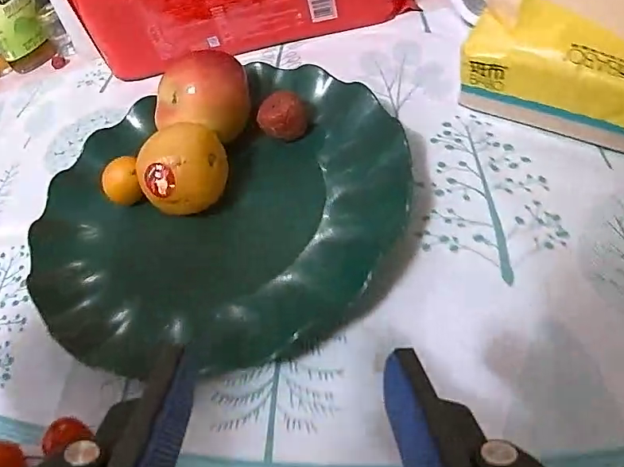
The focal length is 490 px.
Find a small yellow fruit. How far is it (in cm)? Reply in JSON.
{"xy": [182, 164], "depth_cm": 25.8}
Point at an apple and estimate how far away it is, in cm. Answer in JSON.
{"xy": [204, 89], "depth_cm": 29.2}
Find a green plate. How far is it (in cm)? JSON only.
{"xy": [257, 275], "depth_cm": 25.7}
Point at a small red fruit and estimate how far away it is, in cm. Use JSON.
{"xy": [63, 430], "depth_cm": 20.1}
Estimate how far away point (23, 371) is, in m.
0.255
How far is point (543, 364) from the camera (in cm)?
19.4
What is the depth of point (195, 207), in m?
0.272
